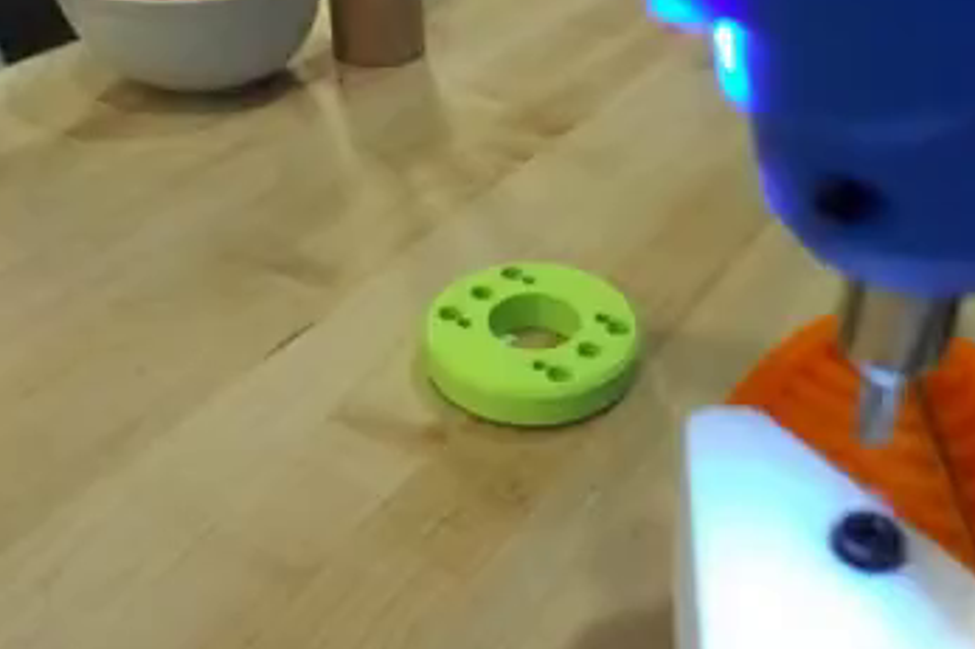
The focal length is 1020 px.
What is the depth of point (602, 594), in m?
0.340
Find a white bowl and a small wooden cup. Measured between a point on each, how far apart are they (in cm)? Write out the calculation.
White bowl: at (206, 43), depth ≈ 55.6 cm
Small wooden cup: at (375, 1), depth ≈ 62.4 cm
Gap across the image ≈ 8.5 cm
Depth gap = 62.4 − 55.6 = 6.8 cm
Straight-line distance = √(gap across the image² + depth gap²) = √(8.5² + 6.8²) = 10.9 cm
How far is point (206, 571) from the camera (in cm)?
33.6
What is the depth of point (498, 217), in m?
0.519
